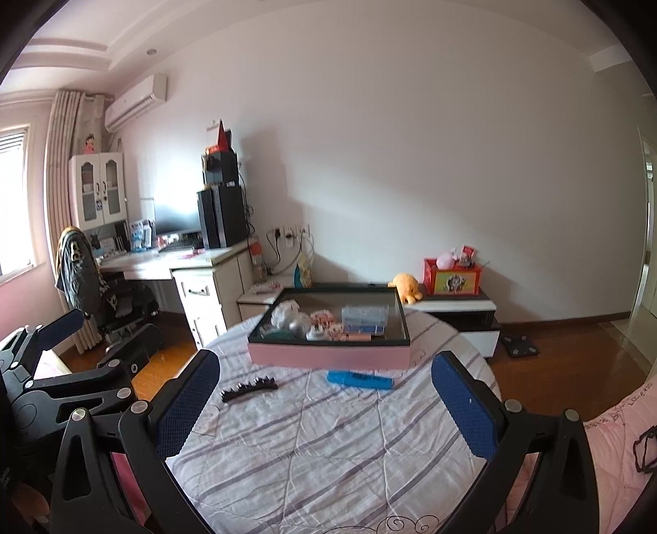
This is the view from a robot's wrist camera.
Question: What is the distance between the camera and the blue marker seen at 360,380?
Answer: approximately 0.35 meters

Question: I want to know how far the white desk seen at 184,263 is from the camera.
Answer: approximately 1.22 meters

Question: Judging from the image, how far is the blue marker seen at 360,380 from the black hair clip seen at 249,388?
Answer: approximately 0.17 meters

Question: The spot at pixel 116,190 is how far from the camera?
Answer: approximately 1.70 meters

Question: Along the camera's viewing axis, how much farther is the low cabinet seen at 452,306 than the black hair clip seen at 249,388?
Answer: approximately 0.87 meters

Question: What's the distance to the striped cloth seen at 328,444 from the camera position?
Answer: approximately 0.26 meters

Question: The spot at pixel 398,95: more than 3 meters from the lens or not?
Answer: no

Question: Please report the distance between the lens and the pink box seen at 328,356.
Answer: approximately 0.40 meters

